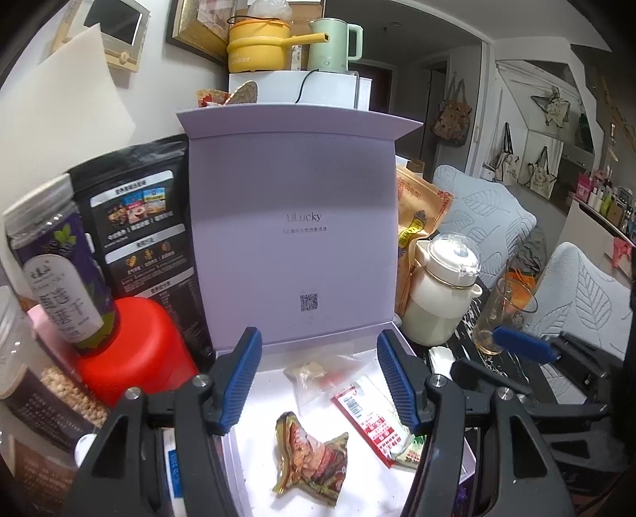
Give the depth of the spot at pixel (285, 263) relative to the camera. 24.2 cm.
Let me check the distance from the spot at pixel (410, 317) to the spot at pixel (285, 263). The distance is about 19.7 cm.
Report the point-to-point distance between the spot at pixel (278, 427) and the spot at pixel (427, 153). Roughly 306.7 cm.
Is the spot at pixel (235, 153) farther from the camera than the spot at pixel (410, 317), or is it the other way around? the spot at pixel (410, 317)
Next: depth of the spot at pixel (296, 79) minus depth of the spot at pixel (278, 427). The spot at pixel (296, 79) is farther by 46.2 cm.
From this vantage point, how far off is the spot at pixel (427, 153)? Maybe 247.4 cm.
Distance between the spot at pixel (296, 79) and the spot at pixel (235, 153) please Straight line: 70.2 cm.
